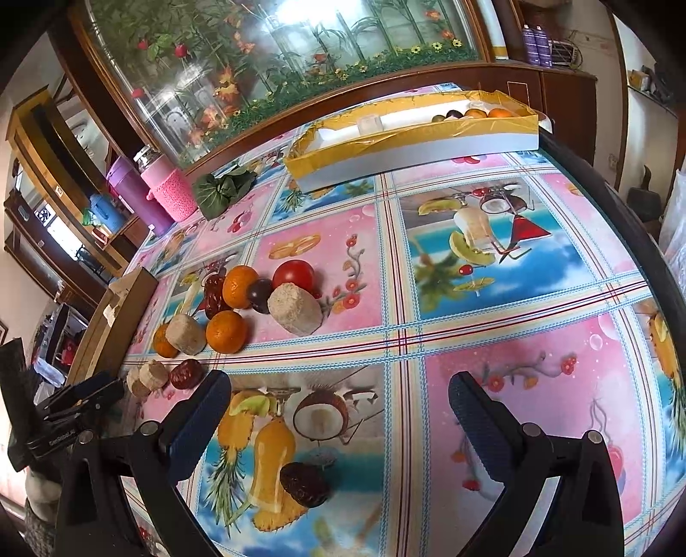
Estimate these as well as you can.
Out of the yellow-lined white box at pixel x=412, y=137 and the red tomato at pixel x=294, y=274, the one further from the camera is the yellow-lined white box.
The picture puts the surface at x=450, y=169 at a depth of 224 mm.
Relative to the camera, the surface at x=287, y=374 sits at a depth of 161 mm.
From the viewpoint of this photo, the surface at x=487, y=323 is 129 mm away.
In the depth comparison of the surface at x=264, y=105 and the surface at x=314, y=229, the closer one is the surface at x=314, y=229.
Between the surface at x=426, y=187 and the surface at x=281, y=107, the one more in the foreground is the surface at x=426, y=187.
